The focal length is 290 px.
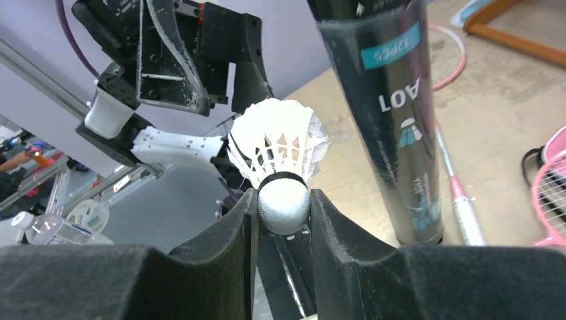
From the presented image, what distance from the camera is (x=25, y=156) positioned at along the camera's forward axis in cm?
125.2

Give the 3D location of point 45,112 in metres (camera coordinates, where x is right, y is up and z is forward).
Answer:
(-0.651, 0.140, 0.765)

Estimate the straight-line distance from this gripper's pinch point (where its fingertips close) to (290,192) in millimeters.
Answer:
16

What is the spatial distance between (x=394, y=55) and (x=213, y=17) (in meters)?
0.184

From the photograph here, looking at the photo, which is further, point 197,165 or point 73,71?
point 73,71

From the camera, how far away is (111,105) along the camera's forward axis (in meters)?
0.436

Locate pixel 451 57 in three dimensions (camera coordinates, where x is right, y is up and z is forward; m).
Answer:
(0.343, 0.226, 0.605)

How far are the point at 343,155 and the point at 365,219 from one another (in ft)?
0.486

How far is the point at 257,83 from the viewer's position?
282 millimetres

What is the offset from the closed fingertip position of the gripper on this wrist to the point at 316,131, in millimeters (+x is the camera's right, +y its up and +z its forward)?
(19, 36, 26)

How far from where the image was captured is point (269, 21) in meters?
0.681

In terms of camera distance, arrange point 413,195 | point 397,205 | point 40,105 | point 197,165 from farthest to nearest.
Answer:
point 40,105 → point 197,165 → point 397,205 → point 413,195

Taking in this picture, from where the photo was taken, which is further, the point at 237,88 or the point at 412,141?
the point at 237,88

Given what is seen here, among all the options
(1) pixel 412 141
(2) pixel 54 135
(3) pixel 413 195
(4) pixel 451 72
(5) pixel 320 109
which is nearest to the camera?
(1) pixel 412 141

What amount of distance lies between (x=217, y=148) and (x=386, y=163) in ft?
1.066

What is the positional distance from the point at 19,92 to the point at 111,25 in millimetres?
622

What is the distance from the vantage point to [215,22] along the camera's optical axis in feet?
0.909

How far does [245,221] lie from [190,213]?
1.975 ft

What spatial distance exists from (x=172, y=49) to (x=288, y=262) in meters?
0.383

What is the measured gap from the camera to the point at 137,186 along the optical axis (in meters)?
0.813

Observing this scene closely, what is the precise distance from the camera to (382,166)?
27.1 centimetres

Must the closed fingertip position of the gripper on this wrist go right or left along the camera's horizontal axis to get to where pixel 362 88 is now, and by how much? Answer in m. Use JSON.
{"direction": "right", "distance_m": 0.052}

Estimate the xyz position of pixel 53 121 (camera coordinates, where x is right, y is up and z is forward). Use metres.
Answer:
(-0.653, 0.122, 0.795)

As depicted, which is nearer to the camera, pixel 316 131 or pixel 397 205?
pixel 316 131

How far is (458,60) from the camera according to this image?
59.4cm

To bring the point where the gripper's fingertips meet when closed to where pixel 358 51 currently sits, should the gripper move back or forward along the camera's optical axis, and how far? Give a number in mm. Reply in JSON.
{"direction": "forward", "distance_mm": 23}

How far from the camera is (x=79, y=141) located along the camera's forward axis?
2.848 feet
